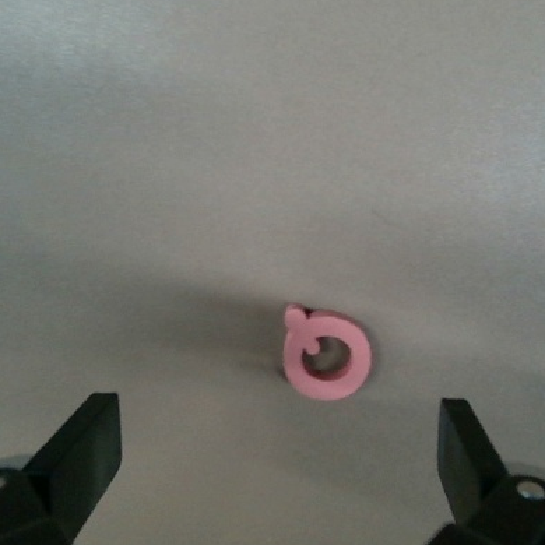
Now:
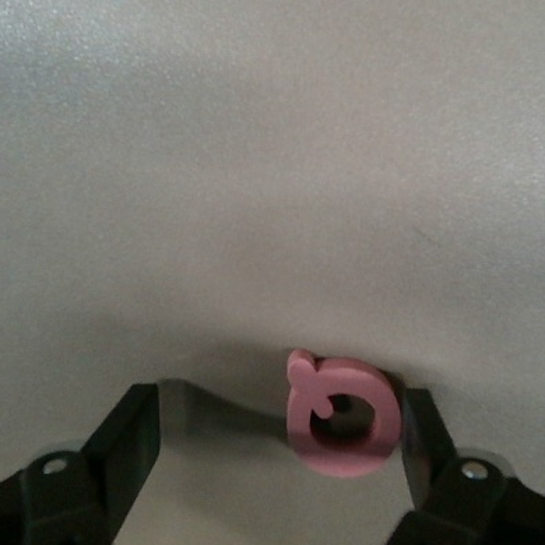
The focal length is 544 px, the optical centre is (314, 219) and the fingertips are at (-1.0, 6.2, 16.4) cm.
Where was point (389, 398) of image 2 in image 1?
[362, 341]
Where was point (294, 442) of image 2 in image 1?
[287, 370]
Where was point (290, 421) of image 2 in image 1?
[285, 357]
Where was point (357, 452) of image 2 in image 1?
[339, 380]
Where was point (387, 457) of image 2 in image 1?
[363, 385]
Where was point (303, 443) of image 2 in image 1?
[294, 373]
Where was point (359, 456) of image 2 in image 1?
[341, 383]
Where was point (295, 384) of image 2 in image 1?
[291, 329]
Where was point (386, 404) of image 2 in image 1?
[360, 345]
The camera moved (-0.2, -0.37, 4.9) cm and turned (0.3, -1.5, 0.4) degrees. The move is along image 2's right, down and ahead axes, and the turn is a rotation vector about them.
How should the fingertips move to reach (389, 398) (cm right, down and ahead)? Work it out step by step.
In image 1: (362, 341)
Lens distortion: small
Without the rotation = (362, 341) rotated by (-0.3, 1.5, -0.4) degrees = (377, 344)
Shift in y = 344 - 398 = -54 px
Pixels from centre = 344 - 219 = 125 px
Depth = (focal length × move down - pixels from centre × move ahead) / shift = (544 × (-0.37) - 125 × 4.9) / (-54) = (-201.28 - 612.5) / (-54) = -813.78 / (-54) = 15.1 cm
Right of the camera = (x - centre x) × depth / focal length = (389 - 314) × 15.1 / 544 = 2.1 cm
Down from the camera = (y - centre y) × depth / focal length = (398 - 219) × 15.1 / 544 = 5.0 cm
Offset = (right, down, depth) - fingertips = (2.1, 5.0, 15.1) - (-1.0, 6.2, 16.4) = (3.1, -1.2, -1.3) cm
Between the fingers? maybe
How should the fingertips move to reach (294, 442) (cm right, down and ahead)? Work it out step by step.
In image 1: (287, 370)
Lens distortion: small
Without the rotation = (287, 370) rotated by (-0.3, 1.5, -0.4) degrees = (302, 373)
Shift in y = 373 - 442 = -69 px
Pixels from centre = 373 - 219 = 154 px
Depth = (focal length × move down - pixels from centre × move ahead) / shift = (544 × (-0.37) - 154 × 4.9) / (-69) = (-201.28 - 754.6) / (-69) = -955.88 / (-69) = 13.9 cm
Right of the camera = (x - centre x) × depth / focal length = (294 - 314) × 13.9 / 544 = -0.5 cm
Down from the camera = (y - centre y) × depth / focal length = (442 - 219) × 13.9 / 544 = 5.7 cm
Offset = (right, down, depth) - fingertips = (-0.5, 5.7, 13.9) - (-1.0, 6.2, 16.4) = (0.5, -0.5, -2.5) cm
Between the fingers? yes
